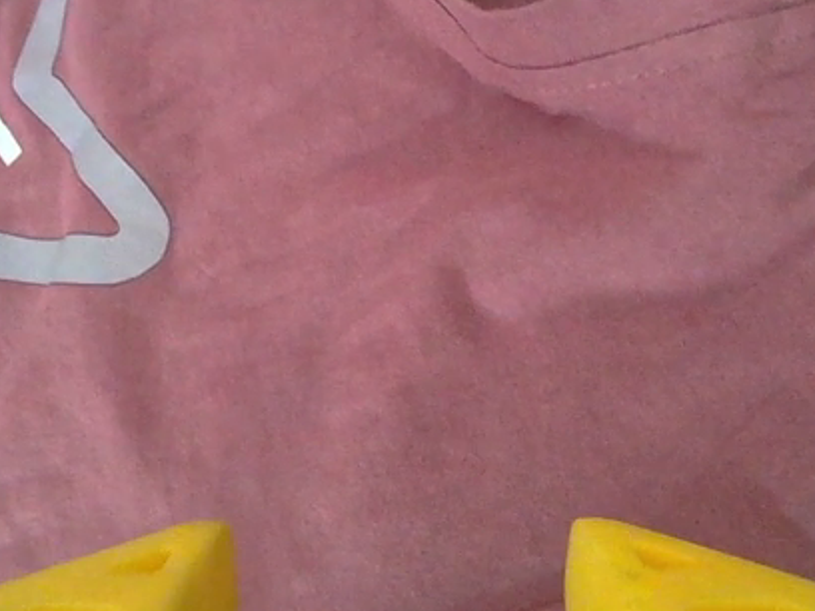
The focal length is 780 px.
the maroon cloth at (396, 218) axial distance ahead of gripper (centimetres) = 9.3
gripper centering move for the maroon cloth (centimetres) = 0.1 to the left, then 0.5 up
